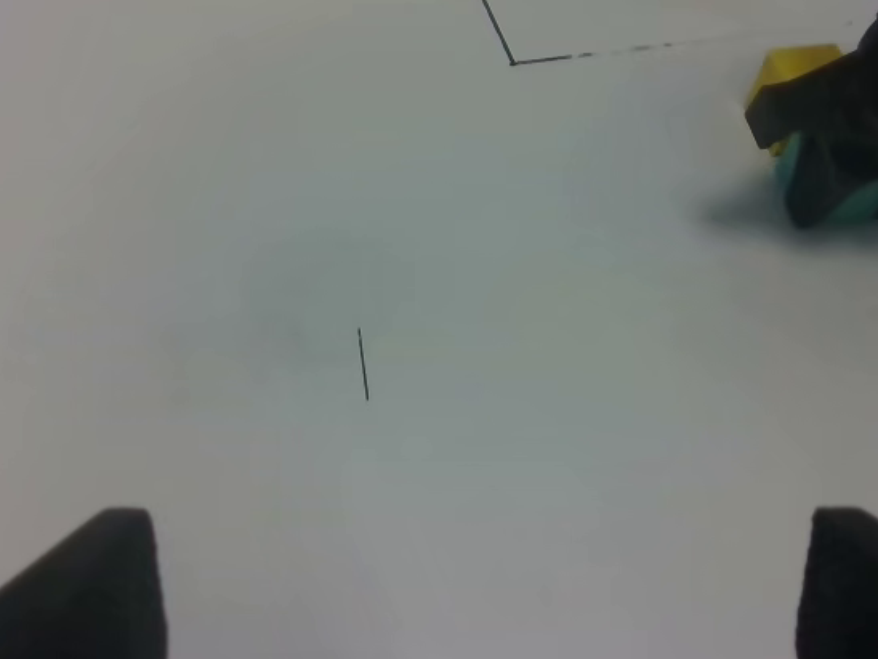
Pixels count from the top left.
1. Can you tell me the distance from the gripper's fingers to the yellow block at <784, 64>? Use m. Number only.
0.431
